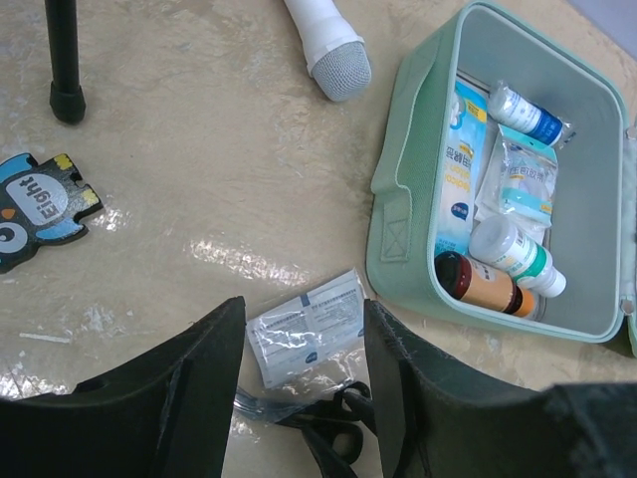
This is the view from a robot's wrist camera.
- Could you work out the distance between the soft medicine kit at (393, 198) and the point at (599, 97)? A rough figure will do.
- 26 cm
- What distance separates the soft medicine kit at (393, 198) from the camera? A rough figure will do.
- 30 cm
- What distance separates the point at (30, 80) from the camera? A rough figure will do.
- 24 cm
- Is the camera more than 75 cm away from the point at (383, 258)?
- No
